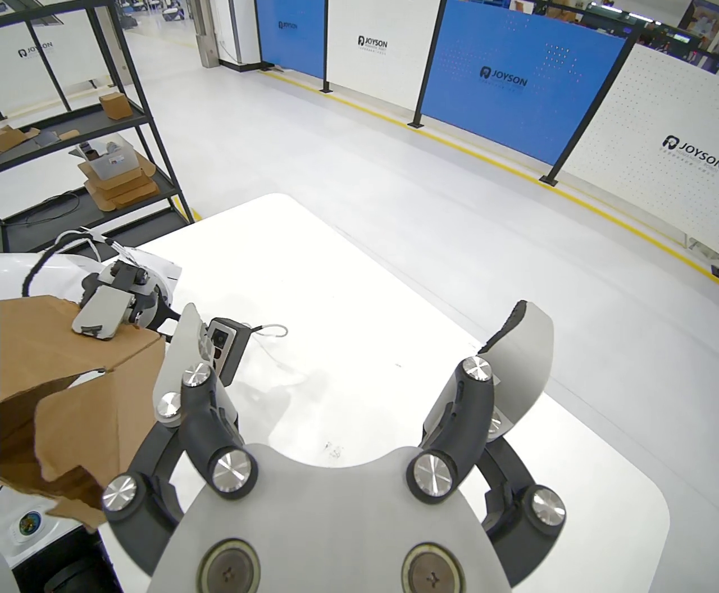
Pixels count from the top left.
- sensor-to-surface at [64, 67] distance: 2.70 m
- camera proximity the surface at [594, 469] vs the surface at [587, 106]: the surface at [594, 469]
- depth at the surface at [69, 69]: 2.74 m
- depth reading for the surface at [286, 161]: 2.15 m
- the surface at [64, 67] → the surface at [587, 106] length: 5.14 m
- the surface at [600, 426] z-depth: 1.04 m
- real distance the surface at [286, 161] to the surface at [594, 469]: 2.36 m
- 3D distance between the surface at [69, 69] and the surface at [371, 222]: 3.94 m
